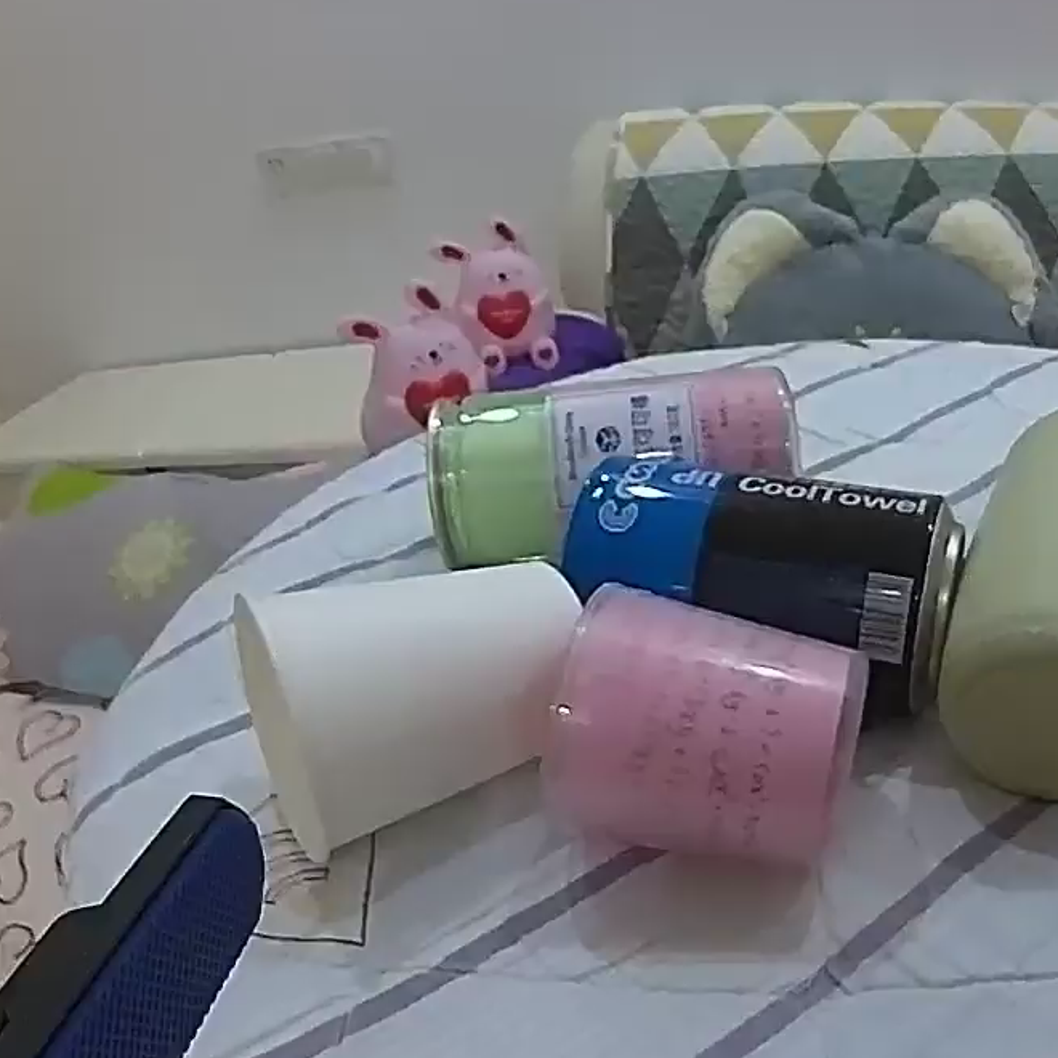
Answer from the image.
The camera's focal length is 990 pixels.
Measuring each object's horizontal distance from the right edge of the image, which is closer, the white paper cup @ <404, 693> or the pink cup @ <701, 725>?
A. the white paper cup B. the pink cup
B
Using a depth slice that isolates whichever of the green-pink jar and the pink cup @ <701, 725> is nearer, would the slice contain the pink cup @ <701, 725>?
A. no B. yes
B
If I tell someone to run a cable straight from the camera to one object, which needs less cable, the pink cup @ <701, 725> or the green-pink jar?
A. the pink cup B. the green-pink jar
A
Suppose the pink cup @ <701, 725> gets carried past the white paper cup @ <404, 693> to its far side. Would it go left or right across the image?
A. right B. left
B
